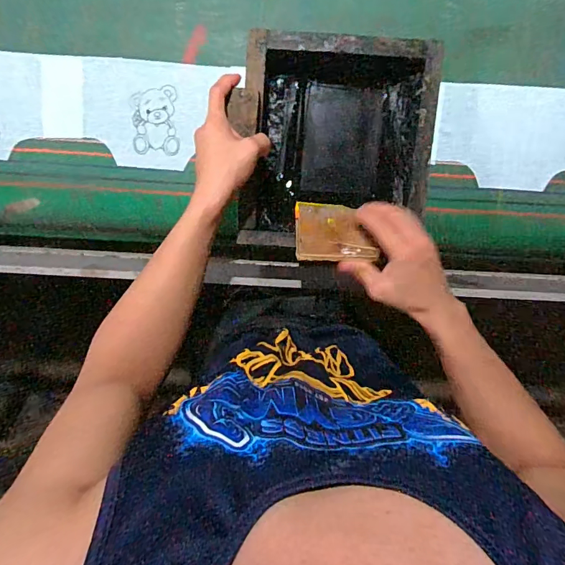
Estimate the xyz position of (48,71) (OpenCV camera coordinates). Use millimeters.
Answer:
(-311, -282, 545)

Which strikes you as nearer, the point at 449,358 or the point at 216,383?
the point at 216,383

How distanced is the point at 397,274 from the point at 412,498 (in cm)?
25.3

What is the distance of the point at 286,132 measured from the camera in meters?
0.556

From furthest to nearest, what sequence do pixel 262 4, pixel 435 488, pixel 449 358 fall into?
pixel 262 4, pixel 449 358, pixel 435 488

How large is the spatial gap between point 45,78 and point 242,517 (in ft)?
1.939

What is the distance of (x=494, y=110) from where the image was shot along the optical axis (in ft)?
1.842

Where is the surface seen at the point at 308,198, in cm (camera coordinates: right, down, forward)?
(3.7, -11.7, 56.9)

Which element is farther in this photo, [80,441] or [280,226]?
[280,226]

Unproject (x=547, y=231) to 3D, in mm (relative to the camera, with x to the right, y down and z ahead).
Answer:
(376, -73, 581)

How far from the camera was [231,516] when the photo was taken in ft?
0.794

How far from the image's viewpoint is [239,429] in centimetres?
31.3

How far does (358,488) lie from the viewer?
274mm

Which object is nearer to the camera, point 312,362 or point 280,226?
point 312,362

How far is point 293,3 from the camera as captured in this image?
1.796 feet

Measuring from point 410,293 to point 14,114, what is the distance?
1.872ft

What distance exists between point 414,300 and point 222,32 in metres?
0.438

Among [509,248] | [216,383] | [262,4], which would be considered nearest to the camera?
[216,383]

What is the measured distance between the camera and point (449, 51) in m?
0.576

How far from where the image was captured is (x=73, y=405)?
367 mm

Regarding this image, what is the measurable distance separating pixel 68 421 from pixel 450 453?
1.028 ft

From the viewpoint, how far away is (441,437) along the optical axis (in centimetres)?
33.4

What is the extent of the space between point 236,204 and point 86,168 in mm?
248
